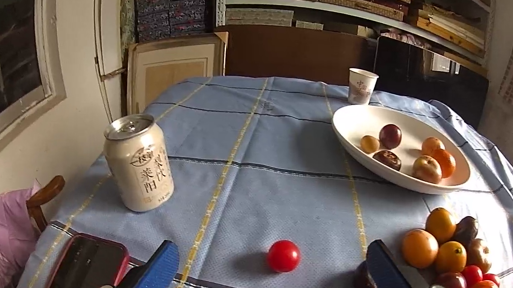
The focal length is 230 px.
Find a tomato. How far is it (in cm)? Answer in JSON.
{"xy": [285, 254], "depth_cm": 17.5}
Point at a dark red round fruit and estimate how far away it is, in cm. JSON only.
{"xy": [391, 135], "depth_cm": 33.0}
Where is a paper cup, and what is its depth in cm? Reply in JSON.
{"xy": [362, 81], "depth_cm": 47.7}
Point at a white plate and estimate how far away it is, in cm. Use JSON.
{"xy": [353, 122], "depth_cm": 39.0}
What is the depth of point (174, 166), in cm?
28.6
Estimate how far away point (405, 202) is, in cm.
25.8
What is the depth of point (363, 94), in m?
0.50
